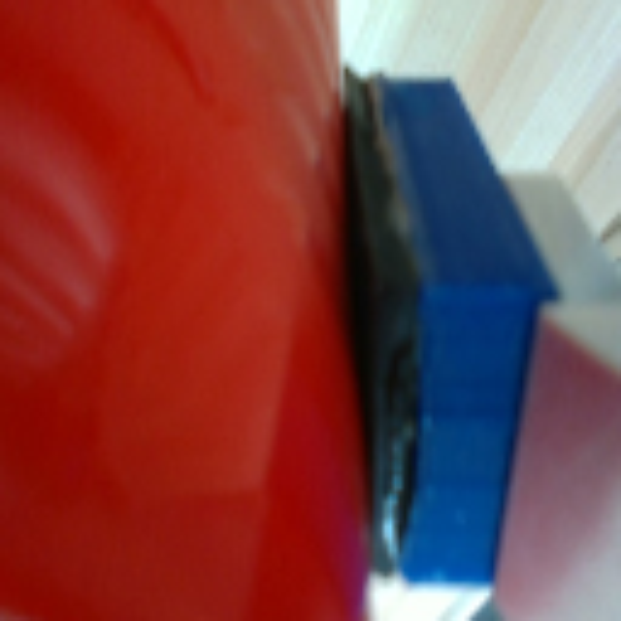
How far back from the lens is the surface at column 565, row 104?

About 414 mm

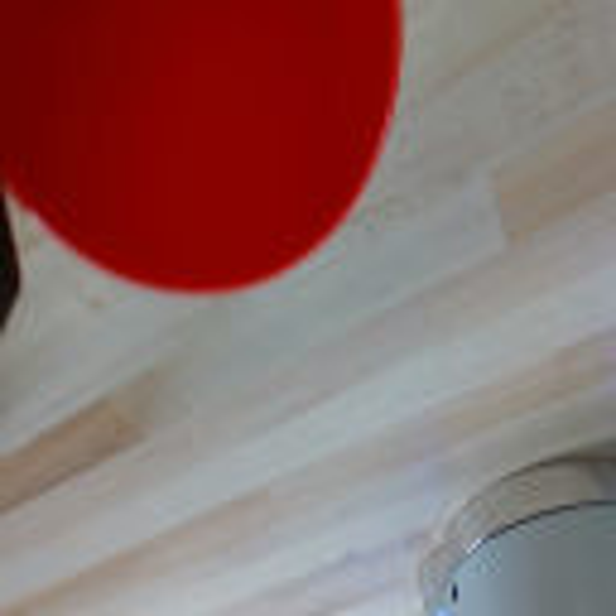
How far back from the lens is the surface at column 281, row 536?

About 417 mm

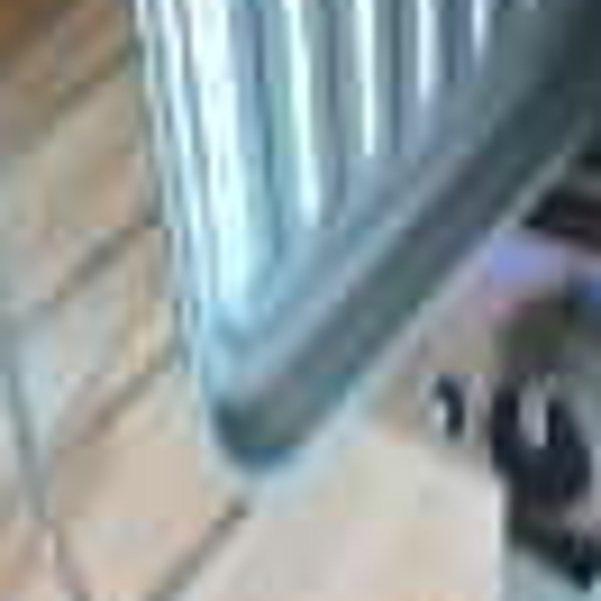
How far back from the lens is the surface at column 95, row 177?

About 292 mm

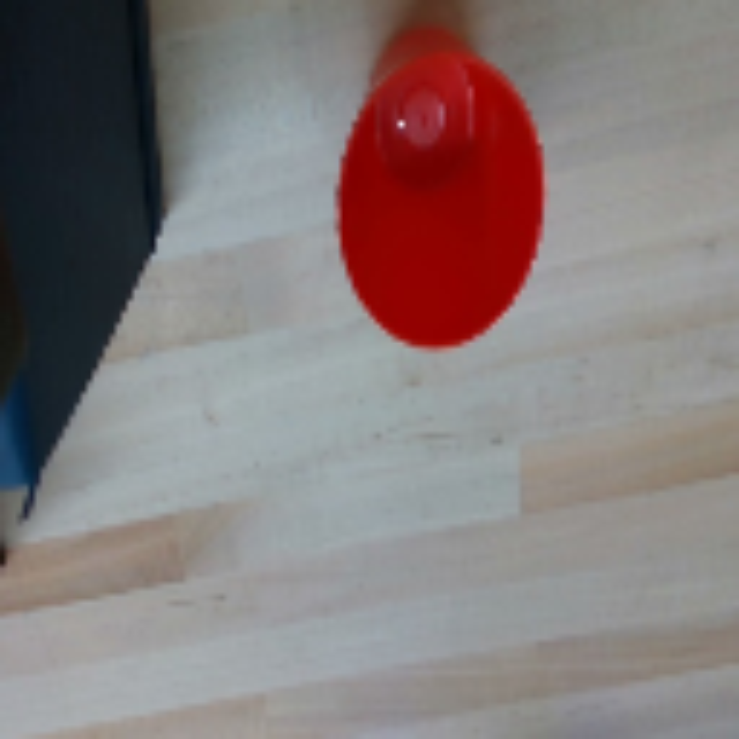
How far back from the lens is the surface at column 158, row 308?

About 368 mm

